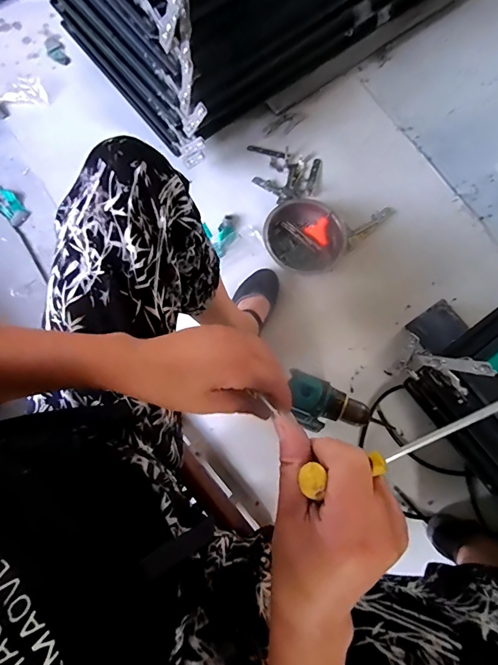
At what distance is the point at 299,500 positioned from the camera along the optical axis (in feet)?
0.80

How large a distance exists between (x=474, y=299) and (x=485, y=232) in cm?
18.1

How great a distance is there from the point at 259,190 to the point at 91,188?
59.7 centimetres

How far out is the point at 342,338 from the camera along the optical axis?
92.4 centimetres

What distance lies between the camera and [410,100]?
42.89 inches

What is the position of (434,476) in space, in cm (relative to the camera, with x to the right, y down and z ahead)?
(39.1, 30.3, 88.3)

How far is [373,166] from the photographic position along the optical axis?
3.353ft

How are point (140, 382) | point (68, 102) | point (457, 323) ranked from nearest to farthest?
1. point (140, 382)
2. point (457, 323)
3. point (68, 102)

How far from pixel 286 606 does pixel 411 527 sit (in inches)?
29.19

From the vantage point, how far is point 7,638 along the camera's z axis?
22.1cm

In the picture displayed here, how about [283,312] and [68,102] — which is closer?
[283,312]

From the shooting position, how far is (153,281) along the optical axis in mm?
514

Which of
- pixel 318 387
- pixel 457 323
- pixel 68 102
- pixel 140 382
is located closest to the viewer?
pixel 140 382

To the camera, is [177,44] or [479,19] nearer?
[177,44]

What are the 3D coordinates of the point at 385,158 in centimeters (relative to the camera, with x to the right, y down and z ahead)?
(33.4, -42.8, 102.9)

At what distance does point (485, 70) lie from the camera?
3.676 ft

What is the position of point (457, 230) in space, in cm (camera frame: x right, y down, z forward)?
(50.1, -24.4, 100.7)

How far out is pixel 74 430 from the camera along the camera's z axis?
46.7 cm

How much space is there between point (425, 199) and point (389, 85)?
345 mm

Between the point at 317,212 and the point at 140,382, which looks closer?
the point at 140,382

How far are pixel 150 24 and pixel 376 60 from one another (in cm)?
73.1

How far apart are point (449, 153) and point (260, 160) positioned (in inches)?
19.13

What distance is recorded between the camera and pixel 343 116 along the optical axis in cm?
106.4
